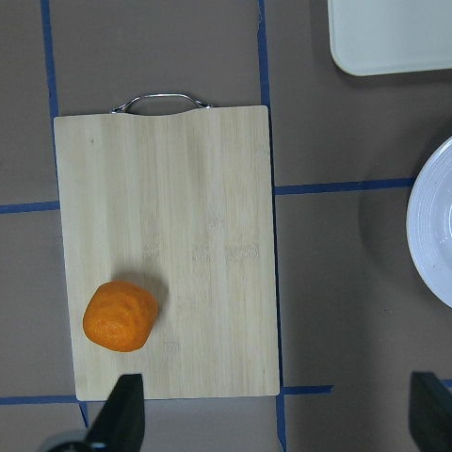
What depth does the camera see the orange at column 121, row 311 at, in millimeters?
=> 437
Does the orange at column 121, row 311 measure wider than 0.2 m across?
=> No.
